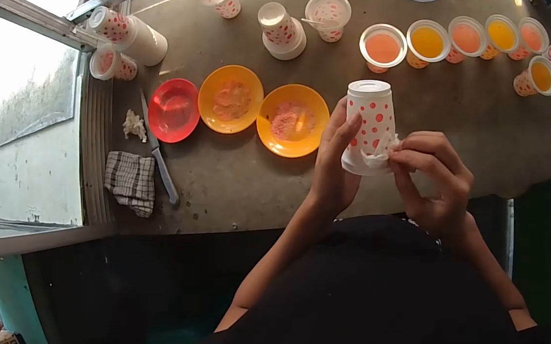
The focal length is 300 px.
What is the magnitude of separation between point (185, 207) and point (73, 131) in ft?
0.93

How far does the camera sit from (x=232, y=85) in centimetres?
53.9

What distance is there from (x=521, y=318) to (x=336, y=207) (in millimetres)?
280

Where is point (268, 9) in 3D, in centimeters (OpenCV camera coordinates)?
(-1.5, -24.2, 40.8)

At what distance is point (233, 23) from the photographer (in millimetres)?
547

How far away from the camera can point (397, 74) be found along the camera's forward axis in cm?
47.2

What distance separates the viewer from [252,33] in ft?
1.76

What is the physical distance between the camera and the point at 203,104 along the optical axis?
537 mm

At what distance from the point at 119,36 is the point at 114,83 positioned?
20.0 centimetres

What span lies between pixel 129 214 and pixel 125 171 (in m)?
0.09

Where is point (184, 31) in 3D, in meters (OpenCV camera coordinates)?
(-0.201, -0.289, 0.570)

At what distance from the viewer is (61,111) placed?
0.53m

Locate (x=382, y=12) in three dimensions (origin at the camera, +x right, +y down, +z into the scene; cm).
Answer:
(19.4, -29.6, 48.0)

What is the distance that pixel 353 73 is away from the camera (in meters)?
0.50

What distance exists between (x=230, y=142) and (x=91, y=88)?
0.33m

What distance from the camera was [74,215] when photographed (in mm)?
505

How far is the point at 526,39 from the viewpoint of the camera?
0.38m
